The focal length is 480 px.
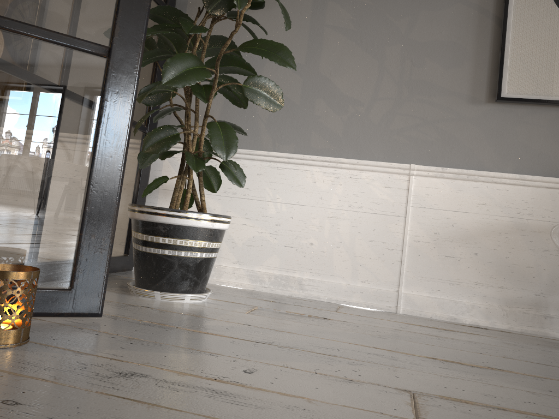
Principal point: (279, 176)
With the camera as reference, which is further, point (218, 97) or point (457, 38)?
point (218, 97)

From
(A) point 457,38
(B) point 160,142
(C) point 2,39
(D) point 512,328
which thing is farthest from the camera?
(A) point 457,38

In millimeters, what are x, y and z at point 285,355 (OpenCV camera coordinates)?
(13, 401, 1078)

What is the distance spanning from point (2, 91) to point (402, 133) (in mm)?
1472

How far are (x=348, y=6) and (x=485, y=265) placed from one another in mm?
1237

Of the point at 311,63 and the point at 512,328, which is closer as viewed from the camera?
the point at 512,328

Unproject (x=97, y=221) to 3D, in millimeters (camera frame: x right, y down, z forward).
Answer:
(-443, 109, 1175)

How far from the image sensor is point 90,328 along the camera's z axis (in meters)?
1.11

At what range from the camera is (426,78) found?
2.03m

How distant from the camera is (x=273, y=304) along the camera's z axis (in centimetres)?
175

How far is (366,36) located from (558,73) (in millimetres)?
776

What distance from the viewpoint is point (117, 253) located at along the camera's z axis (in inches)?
80.9

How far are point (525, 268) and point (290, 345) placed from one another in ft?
3.76

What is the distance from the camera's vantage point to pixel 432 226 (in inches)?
76.8

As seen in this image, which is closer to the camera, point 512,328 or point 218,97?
point 512,328

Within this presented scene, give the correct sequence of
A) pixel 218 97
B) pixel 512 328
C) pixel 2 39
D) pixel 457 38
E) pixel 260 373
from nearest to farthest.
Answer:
pixel 260 373
pixel 2 39
pixel 512 328
pixel 457 38
pixel 218 97

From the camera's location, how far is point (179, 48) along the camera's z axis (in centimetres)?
163

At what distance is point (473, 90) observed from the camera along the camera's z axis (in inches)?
78.1

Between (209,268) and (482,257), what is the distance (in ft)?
3.50

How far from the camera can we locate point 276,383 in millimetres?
882

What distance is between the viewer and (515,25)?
6.42 ft

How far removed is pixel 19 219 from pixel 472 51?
1.77m

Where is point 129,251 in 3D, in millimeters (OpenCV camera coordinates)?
(-664, 330, 2131)
